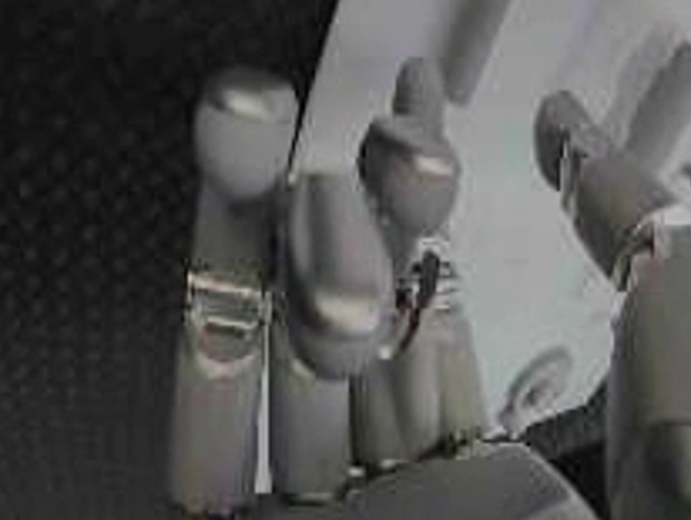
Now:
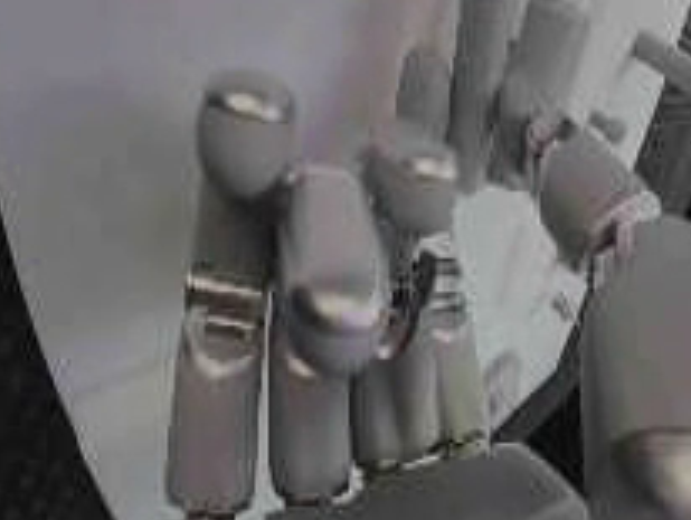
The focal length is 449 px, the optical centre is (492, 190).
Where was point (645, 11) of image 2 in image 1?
out of view
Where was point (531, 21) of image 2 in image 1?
[671, 46]
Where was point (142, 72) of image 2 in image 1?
out of view
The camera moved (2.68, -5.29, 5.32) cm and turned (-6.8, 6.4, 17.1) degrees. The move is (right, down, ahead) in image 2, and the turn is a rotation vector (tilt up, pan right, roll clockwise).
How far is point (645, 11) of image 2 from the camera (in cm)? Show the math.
In image 1: out of view, so can't triangulate
Depth ≈ 25.2 cm
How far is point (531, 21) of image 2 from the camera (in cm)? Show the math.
In image 1: (671, 46)
Lens distortion: too large to triangulate
Depth ≈ 14.5 cm
